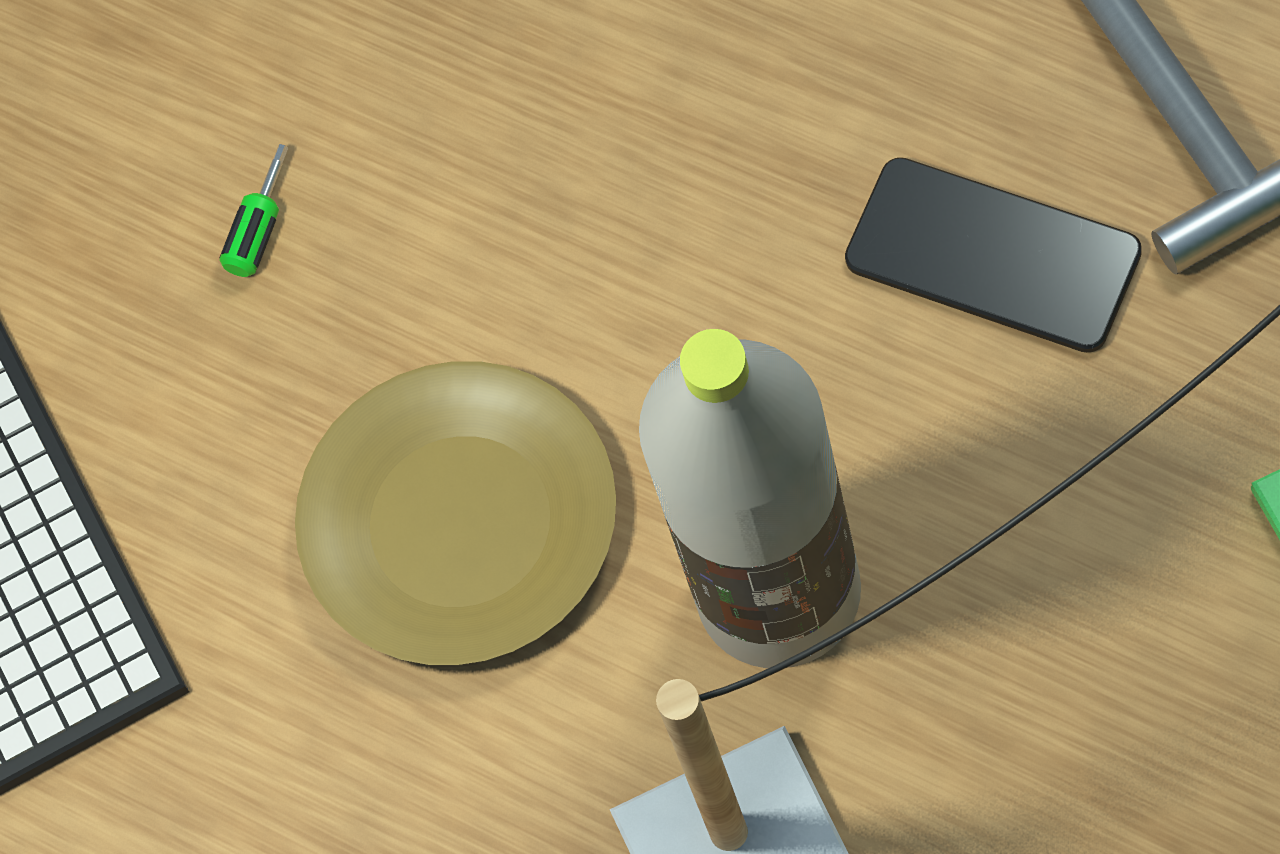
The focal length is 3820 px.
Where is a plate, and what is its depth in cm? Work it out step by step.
Position in the image: (455, 513)
Opposite edges: (296, 513), (614, 513)
Size in the image = 614 - 296 = 318 px
Physical size ≈ 17.3 cm
Distance = focal length · physical size / size in the image = 3820 · 17.3 / 318 = 207.8 cm
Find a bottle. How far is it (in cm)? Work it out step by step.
Position in the image: (751, 497)
Opposite edges: (667, 523), (835, 465)
Size in the image = √((835 - 667)² + (523 - 465)²) = 178 px
Physical size ≈ 8.6 cm
Distance = focal length · physical size / size in the image = 3820 · 8.6 / 178 = 184.6 cm
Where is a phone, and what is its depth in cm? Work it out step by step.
Position in the image: (994, 254)
Opposite edges: (864, 209), (1123, 298)
Size in the image = √((1123 - 864)² + (298 - 209)²) = 274 px
Physical size ≈ 15.1 cm
Distance = focal length · physical size / size in the image = 3820 · 15.1 / 274 = 210.5 cm
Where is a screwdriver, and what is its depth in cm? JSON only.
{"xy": [253, 225], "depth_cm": 212.1}
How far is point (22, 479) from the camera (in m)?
2.089
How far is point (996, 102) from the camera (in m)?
2.115
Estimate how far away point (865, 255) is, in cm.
208.1
